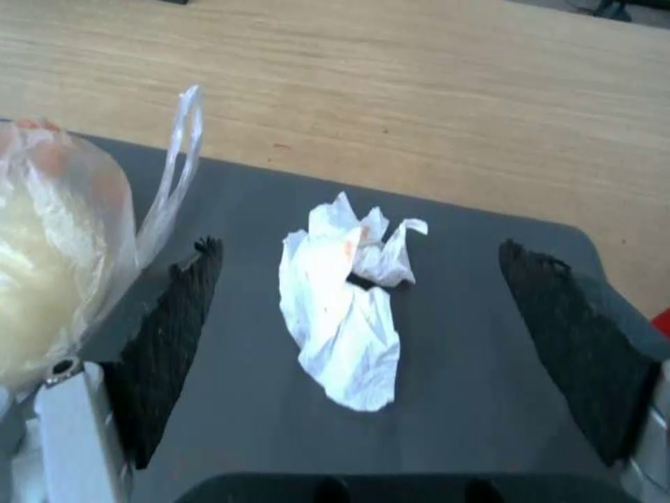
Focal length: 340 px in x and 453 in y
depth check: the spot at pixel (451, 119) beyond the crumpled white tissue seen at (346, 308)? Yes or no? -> Yes.
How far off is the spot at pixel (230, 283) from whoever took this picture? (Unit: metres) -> 0.189
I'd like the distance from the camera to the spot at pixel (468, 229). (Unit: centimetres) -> 22.0
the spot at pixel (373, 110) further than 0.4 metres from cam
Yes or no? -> No.
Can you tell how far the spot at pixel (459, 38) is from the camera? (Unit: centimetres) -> 33.5
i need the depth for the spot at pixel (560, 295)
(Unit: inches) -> 3.7
